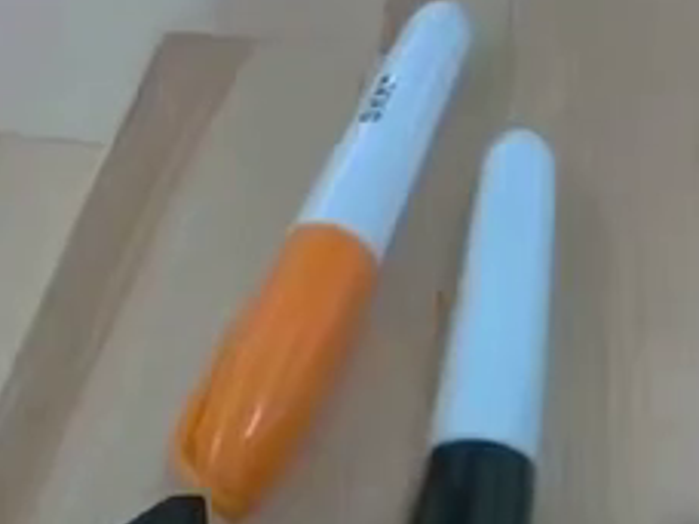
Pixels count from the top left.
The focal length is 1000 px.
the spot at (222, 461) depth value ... 11 cm
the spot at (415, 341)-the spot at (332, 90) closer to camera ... The spot at (415, 341)
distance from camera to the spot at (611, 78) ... 16 cm
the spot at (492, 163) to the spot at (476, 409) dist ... 4 cm
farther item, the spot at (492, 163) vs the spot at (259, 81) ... The spot at (259, 81)
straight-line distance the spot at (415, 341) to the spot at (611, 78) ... 6 cm
